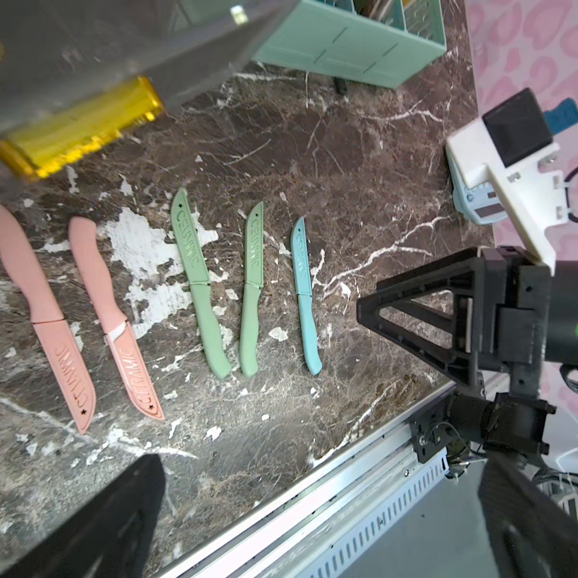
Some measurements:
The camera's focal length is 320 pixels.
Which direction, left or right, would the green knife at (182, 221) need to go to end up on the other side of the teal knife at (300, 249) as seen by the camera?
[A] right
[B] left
A

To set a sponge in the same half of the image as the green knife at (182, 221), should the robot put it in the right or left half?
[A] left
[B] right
A

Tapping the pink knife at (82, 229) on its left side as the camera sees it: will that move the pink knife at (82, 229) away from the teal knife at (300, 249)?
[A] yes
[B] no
B

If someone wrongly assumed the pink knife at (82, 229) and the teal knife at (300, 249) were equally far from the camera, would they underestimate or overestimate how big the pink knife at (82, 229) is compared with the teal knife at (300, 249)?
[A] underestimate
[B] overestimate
B

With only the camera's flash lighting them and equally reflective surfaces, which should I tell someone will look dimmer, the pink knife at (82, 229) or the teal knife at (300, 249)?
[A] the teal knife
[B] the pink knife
A

